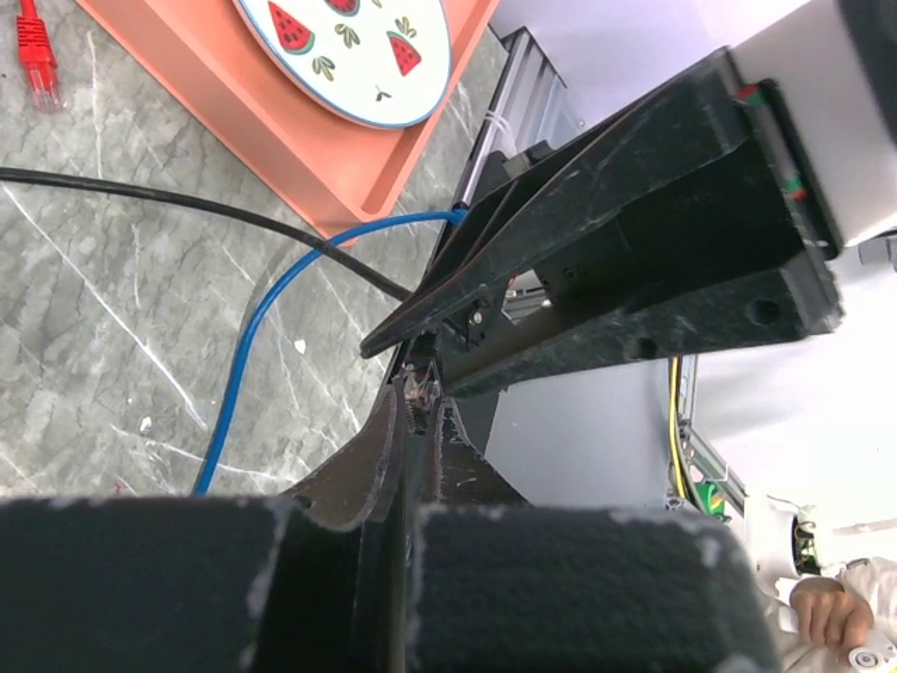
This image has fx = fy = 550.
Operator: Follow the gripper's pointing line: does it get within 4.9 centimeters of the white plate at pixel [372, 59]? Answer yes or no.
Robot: No
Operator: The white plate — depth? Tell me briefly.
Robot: Estimated at 41.1 centimeters.
